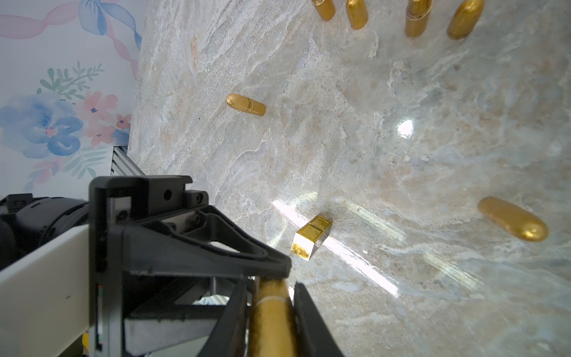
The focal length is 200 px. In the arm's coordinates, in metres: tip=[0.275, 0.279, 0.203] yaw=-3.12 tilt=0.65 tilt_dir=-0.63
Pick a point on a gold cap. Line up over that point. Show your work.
Gold cap: at (238, 102)
Spot straight below the gripper: (274, 292)
Offset right in the image ≈ -0.131 m
Offset up in the image ≈ 0.129 m
Image right, in the arm's axes = (cos(yaw), sin(yaw)) = (cos(-3.12), sin(-3.12)) = (-1.000, -0.022)
Image up, in the arm's axes = (-sin(yaw), cos(yaw)) = (0.022, -1.000)
Move = offset right * image right + offset up * image up = -0.131 * (-1.000, -0.022) + 0.129 * (0.022, -1.000) = (0.134, -0.126) m
New position = tip + move = (0.275, 0.279) + (0.134, -0.126) = (0.409, 0.153) m
Length of the move = sqrt(0.134^2 + (-0.126)^2) = 0.184 m
Already lined up (within 0.02 m)? 0.184 >= 0.02, so no
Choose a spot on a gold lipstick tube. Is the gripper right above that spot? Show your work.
Gold lipstick tube: at (506, 213)
Spot straight below the gripper: (274, 292)
Offset right in the image ≈ 0.120 m
Offset up in the image ≈ 0.021 m
Image right, in the arm's axes = (cos(yaw), sin(yaw)) = (cos(-3.12), sin(-3.12)) = (-1.000, -0.022)
Image up, in the arm's axes = (-sin(yaw), cos(yaw)) = (0.022, -1.000)
Move = offset right * image right + offset up * image up = 0.120 * (-1.000, -0.022) + 0.021 * (0.022, -1.000) = (-0.120, -0.024) m
New position = tip + move = (0.275, 0.279) + (-0.120, -0.024) = (0.155, 0.255) m
Length of the move = sqrt((-0.120)^2 + (-0.024)^2) = 0.122 m
Lined up (within 0.02 m)? 0.122 >= 0.02, so no
